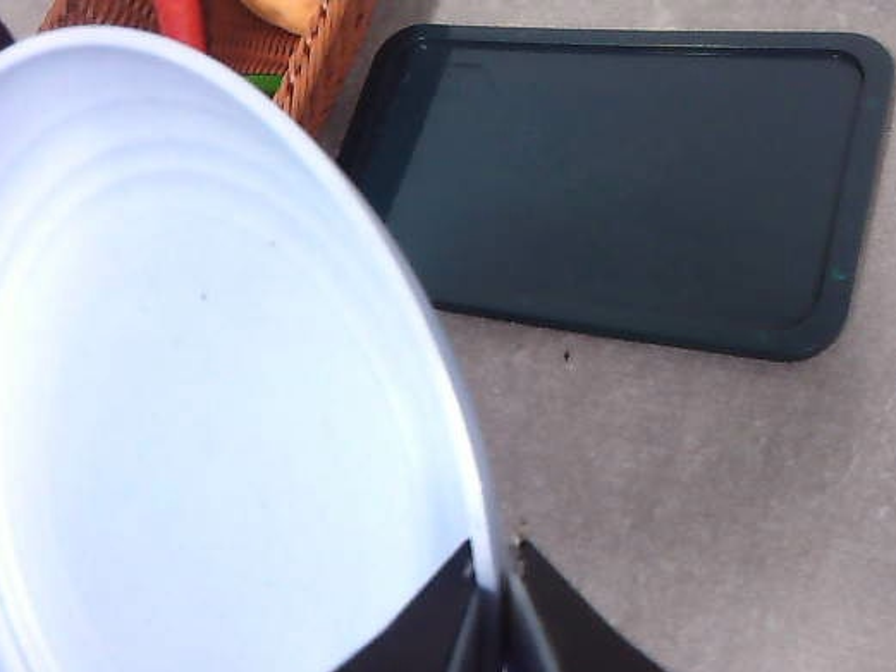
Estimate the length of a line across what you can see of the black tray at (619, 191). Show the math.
Real size ≈ 27.3 cm
Opposite edges: (346, 131), (871, 205)
Size in the image = √((871 − 346)² + (205 − 131)²) = 530 px
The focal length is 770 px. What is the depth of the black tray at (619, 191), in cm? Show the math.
Depth = focal length × real size ÷ size in the image = 770 × 27.3 ÷ 530 = 39.7 cm
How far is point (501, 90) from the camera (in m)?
0.415
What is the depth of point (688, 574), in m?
0.316
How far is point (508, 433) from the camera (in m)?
0.357
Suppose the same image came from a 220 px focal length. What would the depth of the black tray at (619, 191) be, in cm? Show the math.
Depth = focal length × real size ÷ size in the image = 220 × 27.3 ÷ 530 = 11.3 cm
